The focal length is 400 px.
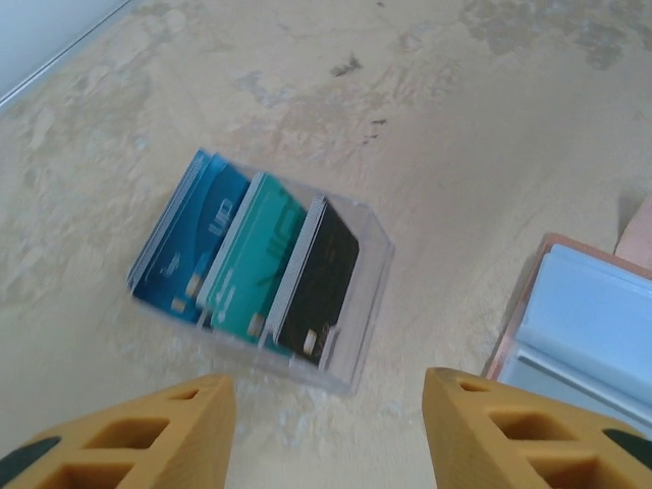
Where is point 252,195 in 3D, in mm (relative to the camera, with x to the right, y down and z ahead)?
(-40, -27, 226)

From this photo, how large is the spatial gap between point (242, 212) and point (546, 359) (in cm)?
19.4

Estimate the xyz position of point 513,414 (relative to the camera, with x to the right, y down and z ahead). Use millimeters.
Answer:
(35, 31, 71)

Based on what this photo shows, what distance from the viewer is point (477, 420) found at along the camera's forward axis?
0.067 metres

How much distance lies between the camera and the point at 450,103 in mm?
336

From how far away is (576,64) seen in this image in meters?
0.344

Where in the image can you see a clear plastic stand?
[372, 306]

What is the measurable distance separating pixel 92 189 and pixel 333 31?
0.272 meters

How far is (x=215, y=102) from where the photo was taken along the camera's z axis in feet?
1.188

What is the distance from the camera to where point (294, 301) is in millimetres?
211

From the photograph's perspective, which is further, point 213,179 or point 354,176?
point 354,176

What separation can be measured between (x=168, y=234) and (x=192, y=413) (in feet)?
0.501

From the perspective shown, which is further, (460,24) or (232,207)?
(460,24)

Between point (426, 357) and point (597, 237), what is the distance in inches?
5.76

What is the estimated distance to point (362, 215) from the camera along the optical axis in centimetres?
26.6

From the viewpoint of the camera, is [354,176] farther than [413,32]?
No

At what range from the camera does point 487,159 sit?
306 millimetres

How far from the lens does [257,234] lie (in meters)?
0.224
